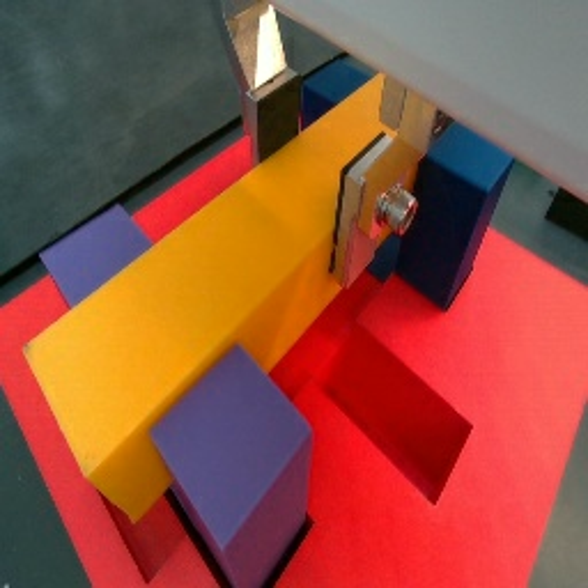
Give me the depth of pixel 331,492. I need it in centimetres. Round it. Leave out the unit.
14
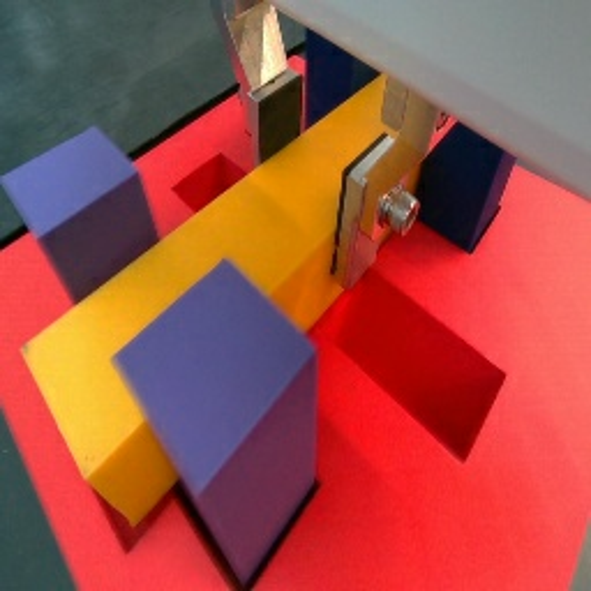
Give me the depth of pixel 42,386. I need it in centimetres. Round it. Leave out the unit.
9
